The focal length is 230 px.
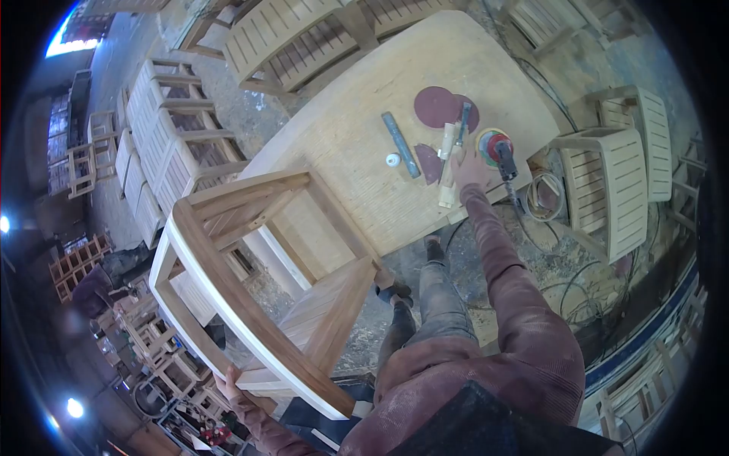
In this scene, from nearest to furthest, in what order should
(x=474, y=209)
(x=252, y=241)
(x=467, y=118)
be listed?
(x=474, y=209)
(x=467, y=118)
(x=252, y=241)

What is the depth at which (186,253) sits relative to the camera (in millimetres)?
262

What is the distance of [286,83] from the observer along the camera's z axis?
0.941 m

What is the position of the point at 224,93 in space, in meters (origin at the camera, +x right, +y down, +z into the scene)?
(-0.884, -0.905, 1.172)

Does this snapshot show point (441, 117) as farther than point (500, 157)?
Yes

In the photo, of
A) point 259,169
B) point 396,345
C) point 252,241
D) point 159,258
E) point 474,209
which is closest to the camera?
point 159,258

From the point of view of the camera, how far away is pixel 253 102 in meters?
1.143

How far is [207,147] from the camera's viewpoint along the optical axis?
1190 millimetres

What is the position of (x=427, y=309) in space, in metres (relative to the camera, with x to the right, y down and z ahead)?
(0.190, 0.213, 0.583)

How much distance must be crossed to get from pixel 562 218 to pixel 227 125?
2.048 meters

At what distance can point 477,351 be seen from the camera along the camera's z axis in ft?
1.278

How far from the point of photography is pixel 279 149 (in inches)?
28.73

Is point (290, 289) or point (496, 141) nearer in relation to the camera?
point (496, 141)

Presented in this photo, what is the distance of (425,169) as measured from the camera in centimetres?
61.3

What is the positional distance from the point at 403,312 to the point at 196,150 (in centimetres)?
154.8

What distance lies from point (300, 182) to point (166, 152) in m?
0.914

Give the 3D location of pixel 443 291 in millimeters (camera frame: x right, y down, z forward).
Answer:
(238, 169, 601)

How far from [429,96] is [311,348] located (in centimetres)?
64.8

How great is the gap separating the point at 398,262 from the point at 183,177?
3.961 feet

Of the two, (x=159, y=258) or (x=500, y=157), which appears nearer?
(x=159, y=258)

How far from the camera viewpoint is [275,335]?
30.8 centimetres

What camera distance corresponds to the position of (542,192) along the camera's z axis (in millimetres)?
738

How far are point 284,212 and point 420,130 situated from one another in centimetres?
53.4
